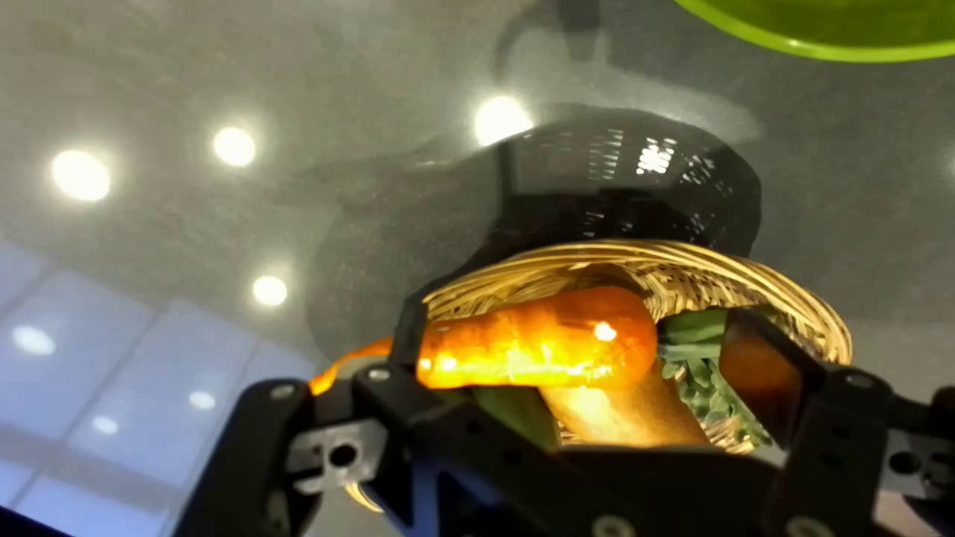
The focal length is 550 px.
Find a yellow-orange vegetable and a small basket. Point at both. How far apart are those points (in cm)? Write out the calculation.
Yellow-orange vegetable: at (571, 338), depth ~ 20.5 cm
Small basket: at (688, 286), depth ~ 26.9 cm
Gap in the image plane ~ 7.0 cm
Depth gap = 26.9 - 20.5 = 6.4 cm
Total distance = sqrt(gap in the image plane**2 + depth gap**2) = sqrt(7.0**2 + 6.4**2) = 9.5 cm
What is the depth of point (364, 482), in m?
0.115
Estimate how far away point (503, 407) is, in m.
0.255
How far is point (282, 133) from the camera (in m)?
0.250
